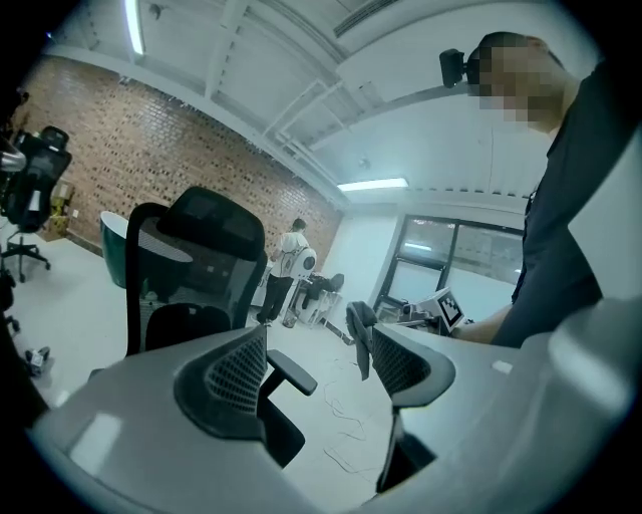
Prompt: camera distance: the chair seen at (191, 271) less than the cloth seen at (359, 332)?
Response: No

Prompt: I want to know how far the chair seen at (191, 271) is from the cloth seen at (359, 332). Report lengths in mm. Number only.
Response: 516

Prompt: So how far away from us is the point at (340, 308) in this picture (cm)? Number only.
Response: 277.6

